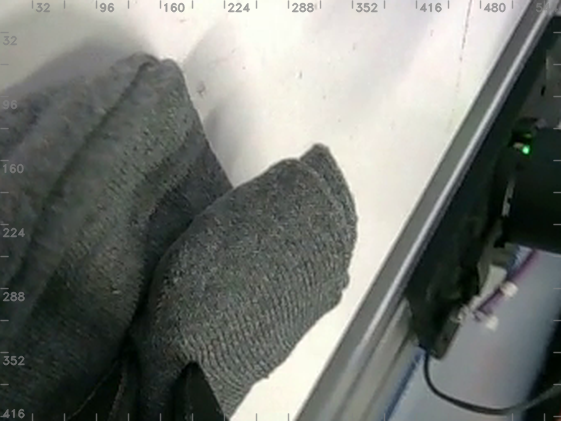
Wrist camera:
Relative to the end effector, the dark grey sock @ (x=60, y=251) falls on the left.
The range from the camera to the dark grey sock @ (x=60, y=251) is 11 centimeters.
